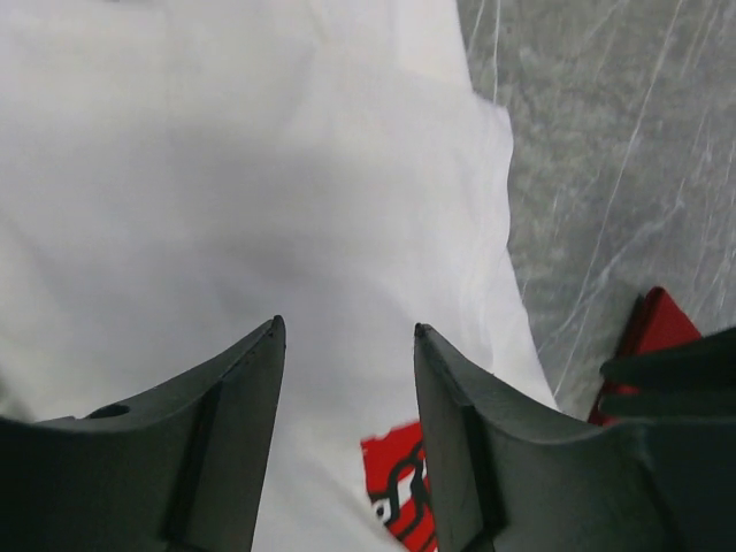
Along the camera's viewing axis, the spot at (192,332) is 19.8 centimetres out.
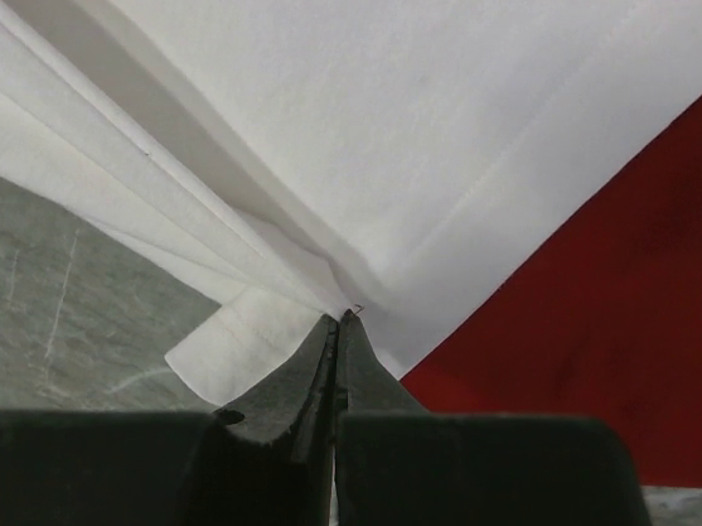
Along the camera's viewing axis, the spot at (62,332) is 23.4 centimetres out.
